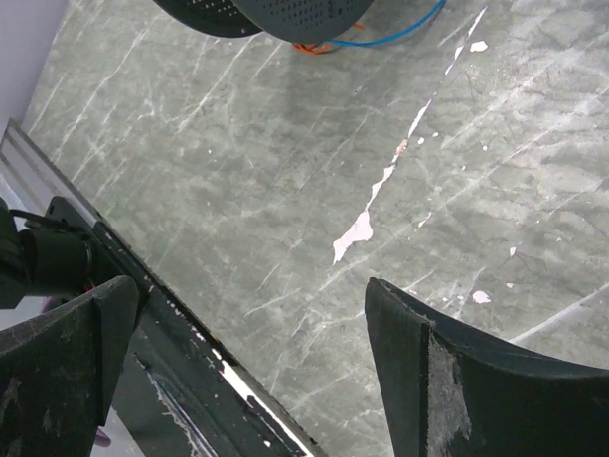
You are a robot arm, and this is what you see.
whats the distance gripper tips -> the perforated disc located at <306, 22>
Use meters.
Around 0.175 m to the perforated disc located at <306, 22>.
